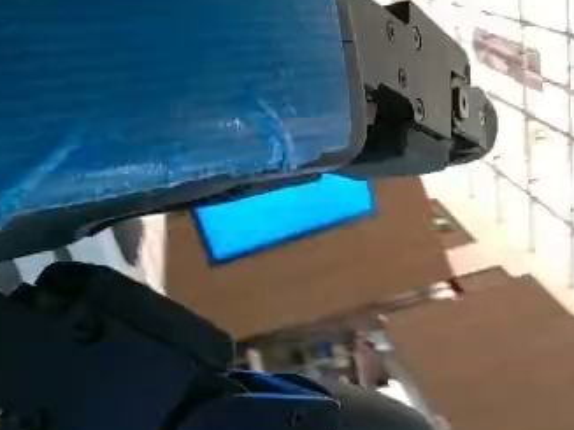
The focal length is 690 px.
Point 274,350 appears at a camera distance of 4.24 m.
The z-distance from the camera to point 434,288 is 4.48 m.
The range from the camera to point 337,329 is 4.34 m.
The camera sees point 536,125 at a depth of 4.55 m.
